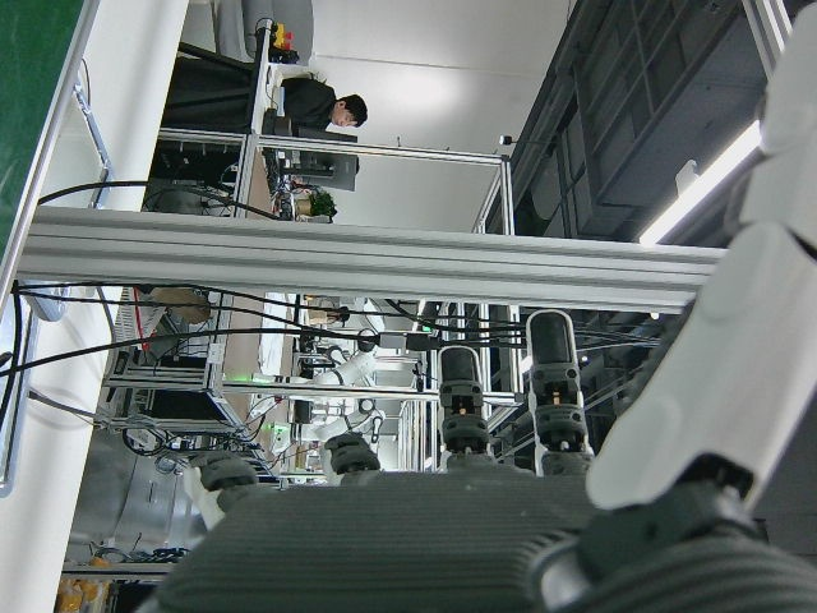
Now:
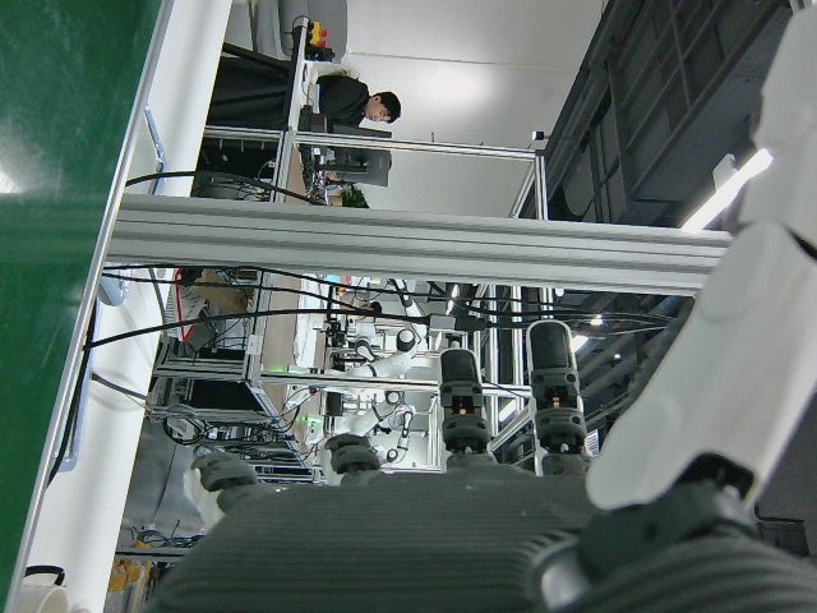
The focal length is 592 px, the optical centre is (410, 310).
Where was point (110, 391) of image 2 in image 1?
[52, 409]
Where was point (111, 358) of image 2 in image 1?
[55, 374]
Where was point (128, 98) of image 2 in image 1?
[42, 103]
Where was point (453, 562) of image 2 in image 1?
moved
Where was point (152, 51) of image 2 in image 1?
[73, 51]
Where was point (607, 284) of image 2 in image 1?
[565, 298]
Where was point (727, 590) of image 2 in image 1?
on the gripper
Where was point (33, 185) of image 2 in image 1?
out of view
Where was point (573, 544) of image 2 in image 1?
on the gripper
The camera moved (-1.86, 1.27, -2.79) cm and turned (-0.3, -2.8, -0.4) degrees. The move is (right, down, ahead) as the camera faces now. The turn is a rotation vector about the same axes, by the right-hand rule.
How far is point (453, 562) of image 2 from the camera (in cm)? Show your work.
Match in image 1: it moved, so can't triangulate
Estimated depth ≈ 15.9 cm
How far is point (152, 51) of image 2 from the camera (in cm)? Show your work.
Match in image 1: (73, 51)
Lens distortion: small
With the camera's turn undone = (73, 51) rotated by (0.3, 2.8, 0.4) degrees = (111, 52)
Shift in x = 111 - 152 = -41 px
Pixels from centre = 111 - 410 = -299 px
Depth = (focal length * move right - pixels from centre * move ahead) / shift = (592 * (-1.86) - (-299) * (-2.79)) / (-41) = (-1101.12 - 834.21) / (-41) = -1935.33 / (-41) = 47.2 cm
